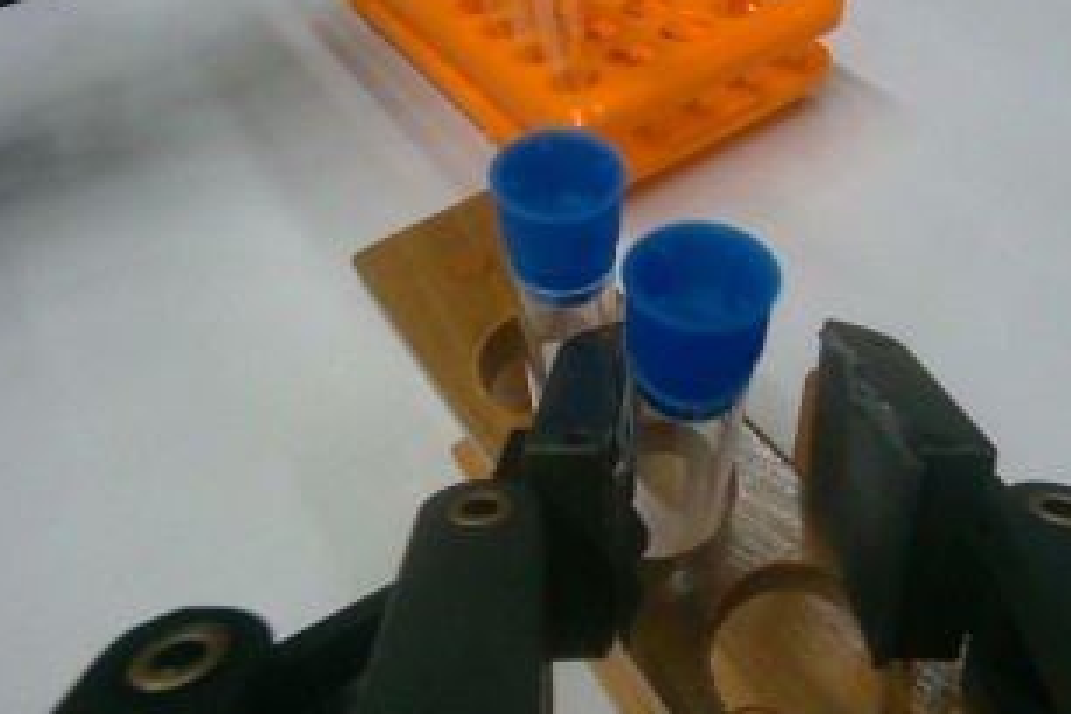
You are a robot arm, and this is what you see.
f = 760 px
Measuring sideways from the blue cap seen at [698, 271], which edge of the frame, left or right, could a ruler reach only in the longest distance?
A) left B) right

A)

Gust hitting the orange rack seen at [705, 8] on its outward-facing side: would it move right or left in the photo?
A) right B) left

B)

